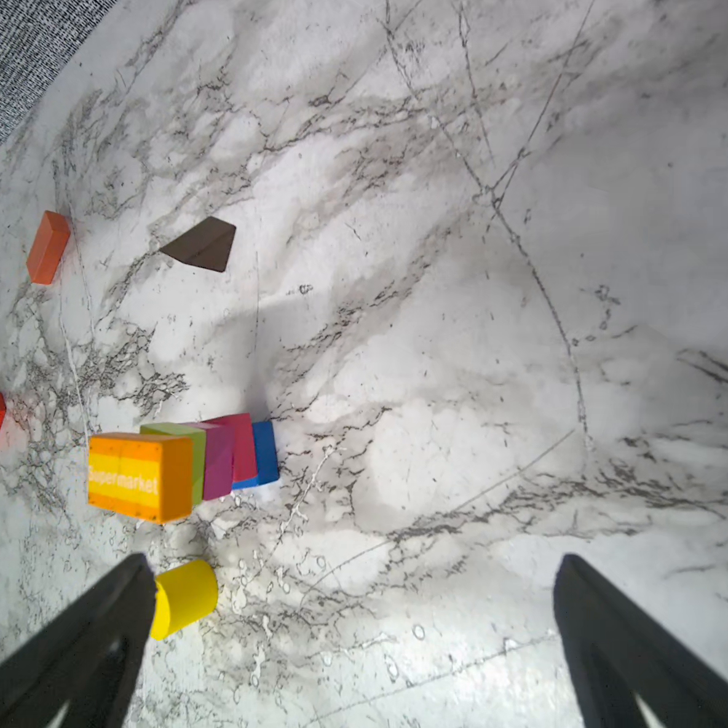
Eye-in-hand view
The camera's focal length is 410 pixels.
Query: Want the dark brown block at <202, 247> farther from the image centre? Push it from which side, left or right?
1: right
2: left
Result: 1
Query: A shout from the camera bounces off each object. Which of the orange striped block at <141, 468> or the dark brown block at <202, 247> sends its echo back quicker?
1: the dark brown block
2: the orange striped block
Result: 2
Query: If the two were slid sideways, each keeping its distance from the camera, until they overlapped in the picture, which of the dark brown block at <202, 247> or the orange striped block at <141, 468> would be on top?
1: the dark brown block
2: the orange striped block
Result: 2
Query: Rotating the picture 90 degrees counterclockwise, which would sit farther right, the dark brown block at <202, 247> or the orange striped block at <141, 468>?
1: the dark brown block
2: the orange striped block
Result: 2
